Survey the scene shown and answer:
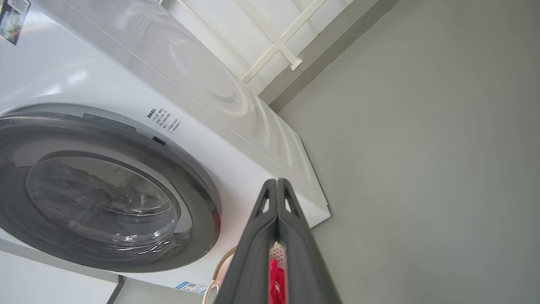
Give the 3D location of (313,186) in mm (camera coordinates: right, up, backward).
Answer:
(125, -102, -612)

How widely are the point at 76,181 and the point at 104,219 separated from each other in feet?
0.43

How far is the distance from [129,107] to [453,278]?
61.7 centimetres

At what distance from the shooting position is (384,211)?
498mm

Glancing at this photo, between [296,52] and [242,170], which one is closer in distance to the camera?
[242,170]

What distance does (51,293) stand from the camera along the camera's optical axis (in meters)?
1.27

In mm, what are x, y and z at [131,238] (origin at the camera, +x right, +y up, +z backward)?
(-378, -236, -551)

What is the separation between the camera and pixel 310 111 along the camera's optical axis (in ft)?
3.35

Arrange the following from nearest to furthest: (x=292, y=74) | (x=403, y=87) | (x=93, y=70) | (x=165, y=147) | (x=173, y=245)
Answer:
(x=93, y=70) < (x=165, y=147) < (x=173, y=245) < (x=403, y=87) < (x=292, y=74)

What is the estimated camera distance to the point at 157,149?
347 mm

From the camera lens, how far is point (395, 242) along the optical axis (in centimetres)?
44.1

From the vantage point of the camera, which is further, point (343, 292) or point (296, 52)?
point (296, 52)

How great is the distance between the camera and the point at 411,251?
40.8 cm

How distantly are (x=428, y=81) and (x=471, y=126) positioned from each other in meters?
0.22

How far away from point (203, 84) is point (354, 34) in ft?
3.01

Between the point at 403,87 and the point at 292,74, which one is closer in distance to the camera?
the point at 403,87

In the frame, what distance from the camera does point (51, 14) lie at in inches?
10.32

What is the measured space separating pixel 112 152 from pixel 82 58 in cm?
13.8

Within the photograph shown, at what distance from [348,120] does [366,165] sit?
0.23 metres

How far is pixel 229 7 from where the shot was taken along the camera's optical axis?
3.753 ft

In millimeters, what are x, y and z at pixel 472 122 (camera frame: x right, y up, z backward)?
(462, 68, -472)

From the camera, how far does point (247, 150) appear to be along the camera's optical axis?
436mm

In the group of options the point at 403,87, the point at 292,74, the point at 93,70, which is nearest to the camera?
the point at 93,70
